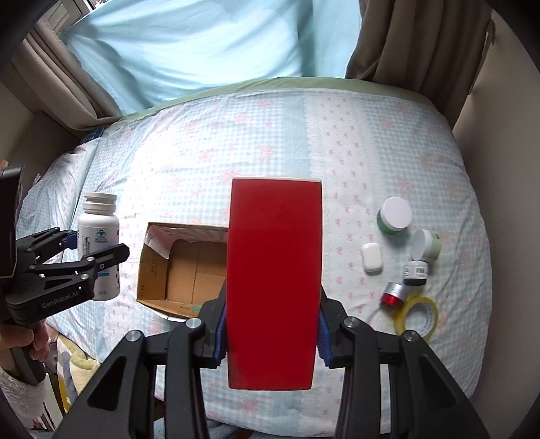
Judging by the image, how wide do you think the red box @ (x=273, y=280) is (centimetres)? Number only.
4.0

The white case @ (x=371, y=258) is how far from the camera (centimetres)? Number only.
38.1

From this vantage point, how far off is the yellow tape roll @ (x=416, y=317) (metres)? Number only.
0.333

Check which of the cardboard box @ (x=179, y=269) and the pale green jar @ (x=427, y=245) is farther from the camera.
cardboard box

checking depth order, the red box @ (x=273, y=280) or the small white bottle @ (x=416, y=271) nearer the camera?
red box

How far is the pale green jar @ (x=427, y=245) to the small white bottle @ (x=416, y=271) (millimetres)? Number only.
56

